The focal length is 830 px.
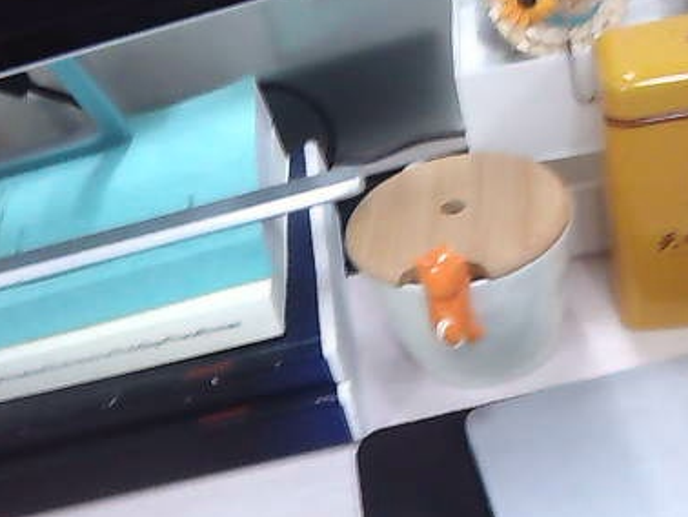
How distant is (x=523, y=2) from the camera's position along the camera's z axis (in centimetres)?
38.9

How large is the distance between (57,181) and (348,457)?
0.231 m

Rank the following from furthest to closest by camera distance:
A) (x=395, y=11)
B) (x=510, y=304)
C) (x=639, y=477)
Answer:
(x=395, y=11)
(x=510, y=304)
(x=639, y=477)

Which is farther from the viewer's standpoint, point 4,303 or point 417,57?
point 417,57

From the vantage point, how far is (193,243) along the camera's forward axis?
38.5 centimetres

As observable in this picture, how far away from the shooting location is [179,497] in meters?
0.386

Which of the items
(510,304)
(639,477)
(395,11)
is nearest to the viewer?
(639,477)

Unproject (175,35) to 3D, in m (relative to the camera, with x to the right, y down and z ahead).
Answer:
(-0.115, -0.153, 0.571)

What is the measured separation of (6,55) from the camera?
384 millimetres

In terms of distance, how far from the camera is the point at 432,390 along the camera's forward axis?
0.406 meters

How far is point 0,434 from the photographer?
0.389m

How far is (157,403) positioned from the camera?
384mm

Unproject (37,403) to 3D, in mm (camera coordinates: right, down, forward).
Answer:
(-147, 69, 395)

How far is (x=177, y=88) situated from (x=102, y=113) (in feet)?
0.414

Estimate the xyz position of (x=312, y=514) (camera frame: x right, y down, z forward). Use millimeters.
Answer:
(-14, 112, 360)

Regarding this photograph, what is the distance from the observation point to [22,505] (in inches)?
15.52

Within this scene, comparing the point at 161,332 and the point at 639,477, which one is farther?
the point at 161,332

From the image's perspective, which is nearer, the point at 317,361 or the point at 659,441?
the point at 659,441

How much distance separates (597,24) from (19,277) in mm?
296

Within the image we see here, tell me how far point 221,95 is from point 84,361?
200mm

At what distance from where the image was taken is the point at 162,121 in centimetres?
50.4

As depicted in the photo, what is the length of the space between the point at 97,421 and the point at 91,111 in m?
0.179

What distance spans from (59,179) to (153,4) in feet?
0.457
